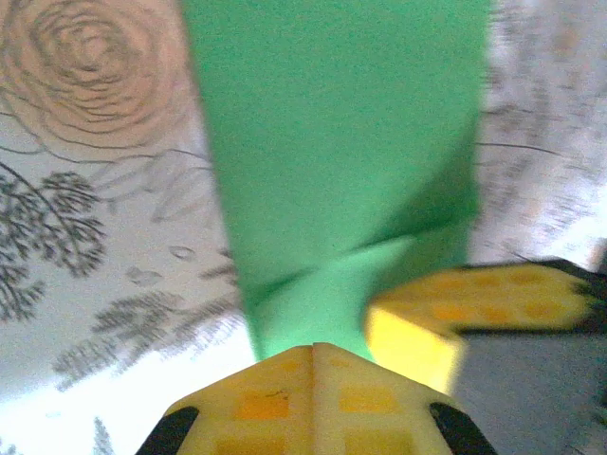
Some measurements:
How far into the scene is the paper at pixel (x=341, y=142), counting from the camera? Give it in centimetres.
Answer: 10.4 centimetres
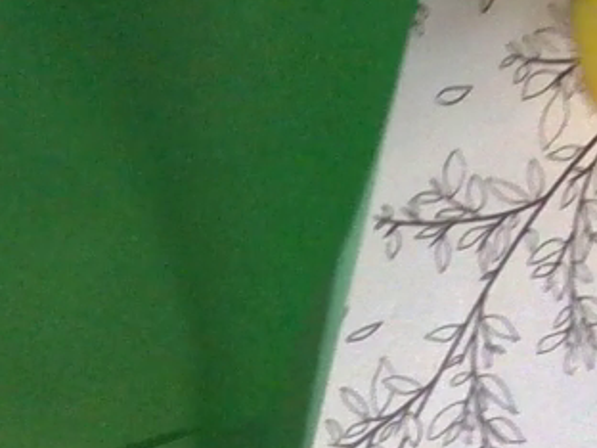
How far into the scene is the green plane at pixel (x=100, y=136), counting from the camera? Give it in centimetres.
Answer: 9.7 centimetres
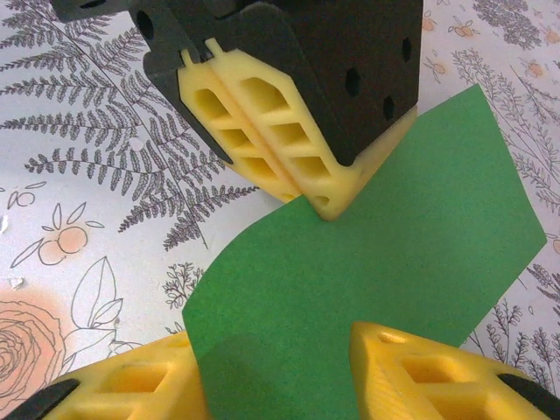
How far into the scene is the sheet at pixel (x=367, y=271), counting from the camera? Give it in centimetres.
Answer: 12.0 centimetres
